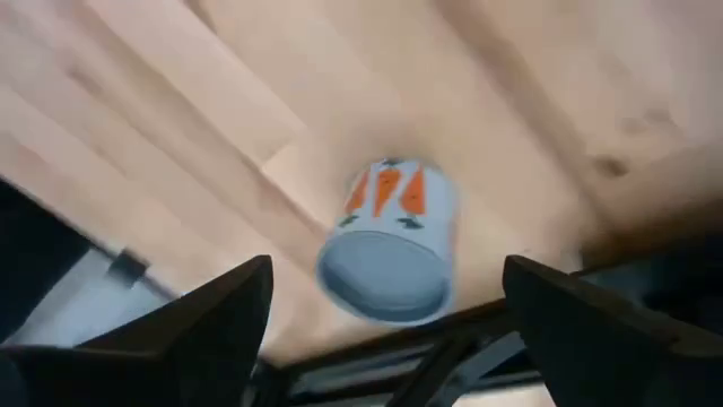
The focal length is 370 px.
### Out of the point at (356,231) and the point at (480,260), which is closer in?
1: the point at (480,260)
2: the point at (356,231)
2

### How far back from the lens is the point at (593,80)?
1: 6.8 cm
2: 1.6 cm
3: 14.3 cm
4: 3.3 cm
3

### How distant is the point at (276,106) from the point at (356,231)?
1: 8.0 cm
2: 16.5 cm
1

### Is the point at (462,280) more in the foreground than the point at (136,44)?
1: No
2: Yes
1

### Is the separation between the point at (266,366) and the camera under 87 cm?
1: Yes
2: No
1

### Depth estimate for the point at (276,106), please.
1: 8.6 cm
2: 18.5 cm
2

